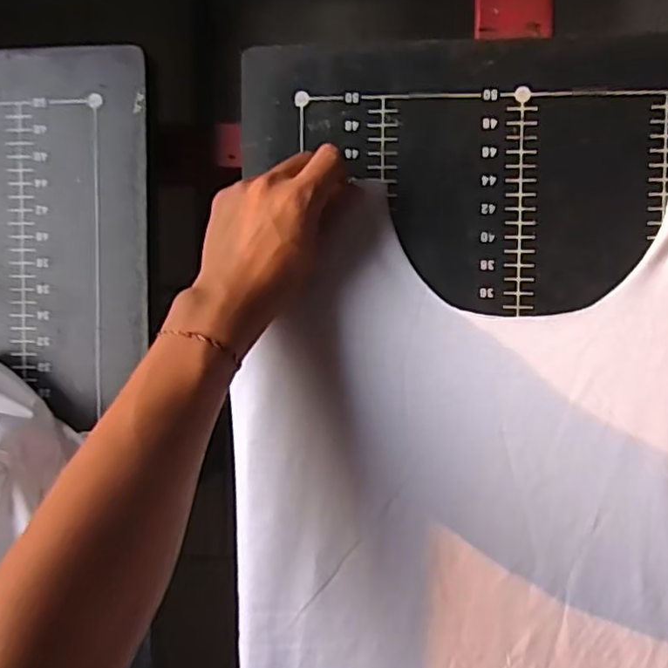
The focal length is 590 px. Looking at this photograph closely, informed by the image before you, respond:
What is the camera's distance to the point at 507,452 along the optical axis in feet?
1.35

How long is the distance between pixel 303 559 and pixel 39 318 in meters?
0.28

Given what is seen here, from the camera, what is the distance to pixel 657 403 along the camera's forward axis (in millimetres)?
390

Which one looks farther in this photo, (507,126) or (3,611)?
(507,126)

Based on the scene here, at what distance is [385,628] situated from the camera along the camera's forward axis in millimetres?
431

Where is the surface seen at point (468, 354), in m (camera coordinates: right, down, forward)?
(0.098, 0.015, 0.416)

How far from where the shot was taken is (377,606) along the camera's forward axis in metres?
0.43

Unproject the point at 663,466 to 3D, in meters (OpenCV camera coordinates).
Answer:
(0.234, 0.093, 0.387)

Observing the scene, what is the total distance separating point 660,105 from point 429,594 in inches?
15.25

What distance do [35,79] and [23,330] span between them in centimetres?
19.2

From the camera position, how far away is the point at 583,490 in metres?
0.40

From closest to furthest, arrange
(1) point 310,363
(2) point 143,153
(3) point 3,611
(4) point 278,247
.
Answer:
(3) point 3,611 → (4) point 278,247 → (1) point 310,363 → (2) point 143,153

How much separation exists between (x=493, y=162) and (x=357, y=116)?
0.342ft

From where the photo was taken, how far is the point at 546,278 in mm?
410

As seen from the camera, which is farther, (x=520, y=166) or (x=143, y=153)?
(x=143, y=153)

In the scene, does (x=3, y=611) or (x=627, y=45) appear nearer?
(x=3, y=611)

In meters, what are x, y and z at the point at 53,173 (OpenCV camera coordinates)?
(-0.210, -0.121, 0.493)

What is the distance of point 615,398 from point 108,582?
1.094 feet

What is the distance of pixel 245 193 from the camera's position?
39.7 centimetres

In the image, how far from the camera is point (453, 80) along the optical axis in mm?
431

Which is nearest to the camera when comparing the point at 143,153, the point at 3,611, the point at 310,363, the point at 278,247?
the point at 3,611

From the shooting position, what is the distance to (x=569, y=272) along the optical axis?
40.6cm

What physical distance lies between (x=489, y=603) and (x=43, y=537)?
0.969ft
